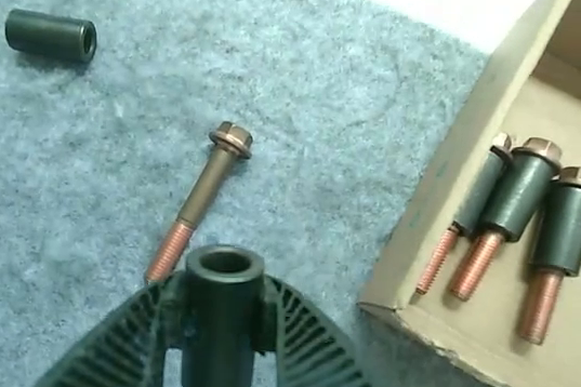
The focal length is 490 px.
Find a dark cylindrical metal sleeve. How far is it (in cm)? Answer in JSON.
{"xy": [34, 32], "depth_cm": 21.0}
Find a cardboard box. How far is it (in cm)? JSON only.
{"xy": [541, 111], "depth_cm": 22.3}
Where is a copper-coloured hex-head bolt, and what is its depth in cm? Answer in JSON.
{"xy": [230, 138], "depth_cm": 20.3}
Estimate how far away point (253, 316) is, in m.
0.120
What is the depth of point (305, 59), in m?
0.227
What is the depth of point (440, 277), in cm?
20.7
